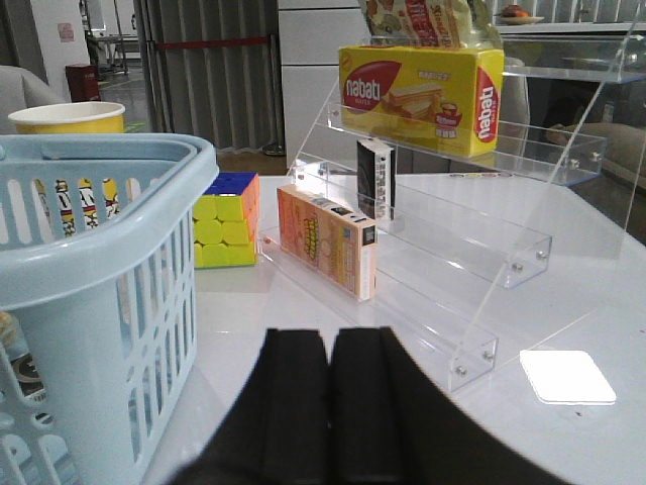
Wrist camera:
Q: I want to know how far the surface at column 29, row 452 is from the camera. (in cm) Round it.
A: About 26 centimetres.
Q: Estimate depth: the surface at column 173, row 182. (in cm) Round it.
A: I'd estimate 27 centimetres.
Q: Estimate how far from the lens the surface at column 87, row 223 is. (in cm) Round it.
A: Depth: 41 centimetres.
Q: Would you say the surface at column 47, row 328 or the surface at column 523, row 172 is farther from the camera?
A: The surface at column 523, row 172 lies farther out.
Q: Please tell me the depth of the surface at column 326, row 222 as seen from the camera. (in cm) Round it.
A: The camera is 51 centimetres from the surface at column 326, row 222.
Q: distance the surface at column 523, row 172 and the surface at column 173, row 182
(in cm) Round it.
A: It comes to 29 centimetres.
